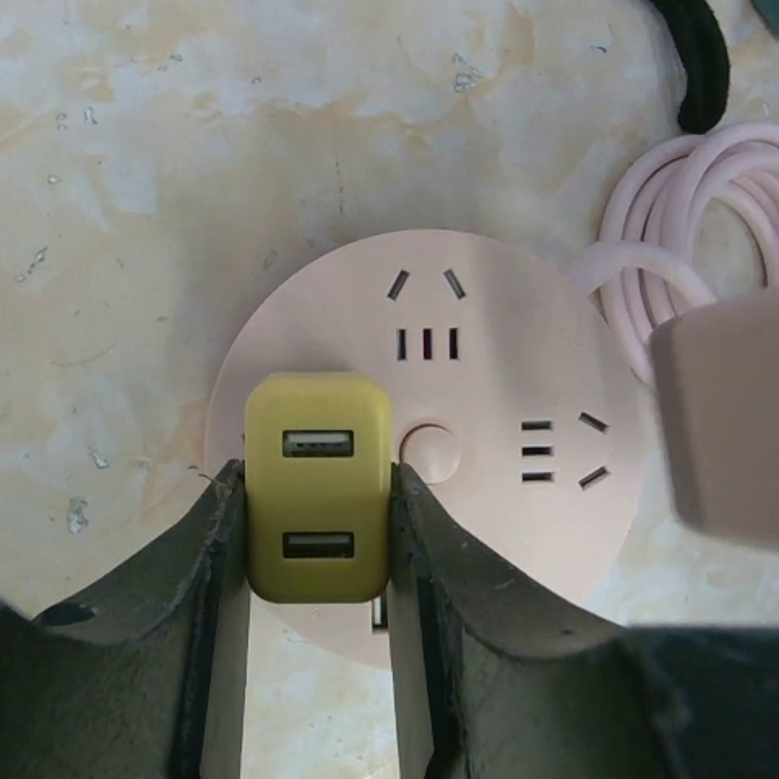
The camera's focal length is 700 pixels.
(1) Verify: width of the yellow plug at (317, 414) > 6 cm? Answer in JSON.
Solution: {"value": false}
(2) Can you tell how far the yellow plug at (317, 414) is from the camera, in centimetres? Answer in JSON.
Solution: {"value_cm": 12.1}
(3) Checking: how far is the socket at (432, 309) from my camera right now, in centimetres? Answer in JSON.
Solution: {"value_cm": 16.5}
